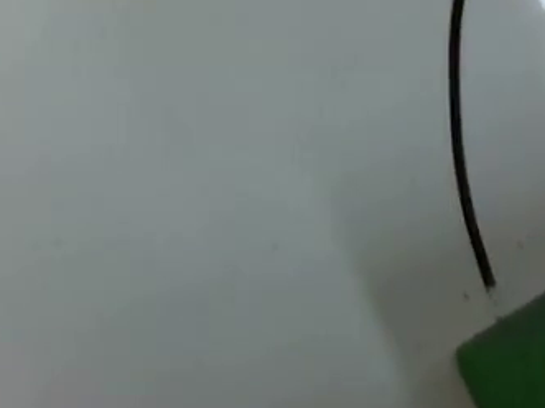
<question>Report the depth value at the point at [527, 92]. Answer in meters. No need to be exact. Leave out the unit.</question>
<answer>0.18</answer>
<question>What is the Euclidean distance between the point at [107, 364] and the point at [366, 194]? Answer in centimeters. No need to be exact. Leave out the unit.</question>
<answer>5</answer>
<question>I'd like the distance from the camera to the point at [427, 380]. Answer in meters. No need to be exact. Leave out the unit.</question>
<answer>0.15</answer>
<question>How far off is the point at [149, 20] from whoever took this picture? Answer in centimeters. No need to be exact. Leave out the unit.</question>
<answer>15</answer>
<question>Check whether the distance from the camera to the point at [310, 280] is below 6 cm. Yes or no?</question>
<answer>No</answer>
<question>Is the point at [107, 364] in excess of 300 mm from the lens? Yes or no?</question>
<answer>No</answer>
